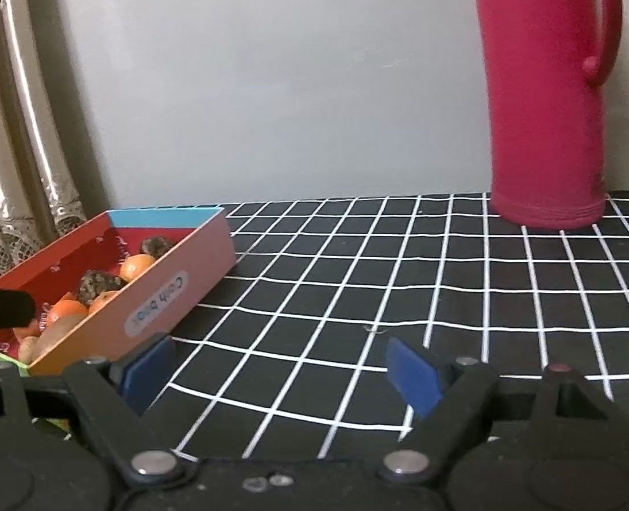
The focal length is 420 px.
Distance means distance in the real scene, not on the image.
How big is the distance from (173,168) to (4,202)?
0.32m

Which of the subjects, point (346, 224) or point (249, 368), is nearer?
point (249, 368)

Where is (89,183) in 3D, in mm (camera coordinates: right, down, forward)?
(-417, -132, 705)

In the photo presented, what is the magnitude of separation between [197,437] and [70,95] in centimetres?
68.1

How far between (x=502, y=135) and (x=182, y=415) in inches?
14.29

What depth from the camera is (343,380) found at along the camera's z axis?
0.25 metres

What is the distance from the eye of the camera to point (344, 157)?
21.03 inches

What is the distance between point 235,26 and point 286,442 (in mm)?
503

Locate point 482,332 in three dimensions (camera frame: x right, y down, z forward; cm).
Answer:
(11.1, 5.1, 26.2)

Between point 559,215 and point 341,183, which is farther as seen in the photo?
point 341,183

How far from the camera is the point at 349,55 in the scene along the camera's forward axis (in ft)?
1.55

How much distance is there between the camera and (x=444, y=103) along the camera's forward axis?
46.2cm

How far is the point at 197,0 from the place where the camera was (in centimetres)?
49.5

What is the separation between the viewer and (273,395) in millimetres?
244

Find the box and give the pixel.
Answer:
(171,274)

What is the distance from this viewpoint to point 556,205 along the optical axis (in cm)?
35.4

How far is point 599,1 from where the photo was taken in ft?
0.88

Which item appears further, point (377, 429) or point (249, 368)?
point (249, 368)
